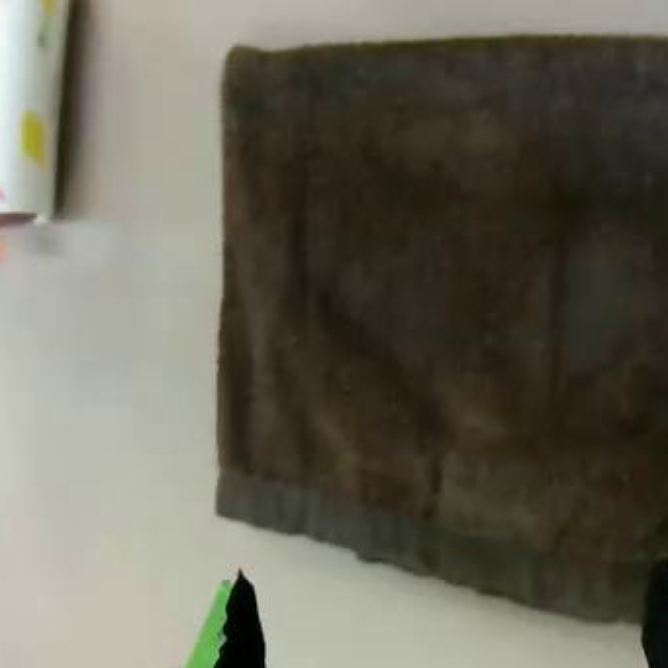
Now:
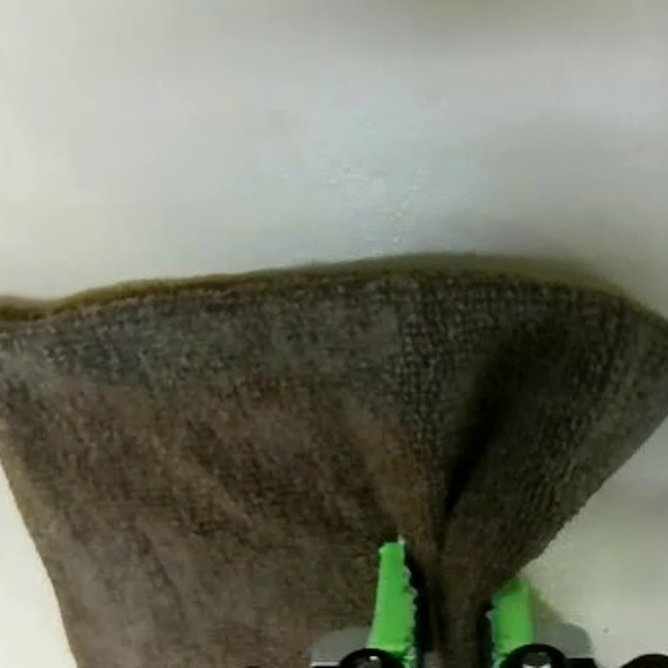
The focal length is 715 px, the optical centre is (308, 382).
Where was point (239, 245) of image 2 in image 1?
[431, 33]
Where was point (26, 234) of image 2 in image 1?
[296, 18]
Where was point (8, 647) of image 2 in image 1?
[158, 357]
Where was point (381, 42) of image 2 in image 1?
out of view
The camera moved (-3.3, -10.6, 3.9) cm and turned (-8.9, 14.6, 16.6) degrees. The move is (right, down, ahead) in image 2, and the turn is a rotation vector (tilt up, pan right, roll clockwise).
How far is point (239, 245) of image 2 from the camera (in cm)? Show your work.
In image 1: (431, 33)
Lens distortion: too large to triangulate
Depth ≈ 13.7 cm
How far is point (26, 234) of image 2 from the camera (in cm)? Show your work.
In image 1: (296, 18)
Lens distortion: too large to triangulate
Depth ≈ 14.5 cm
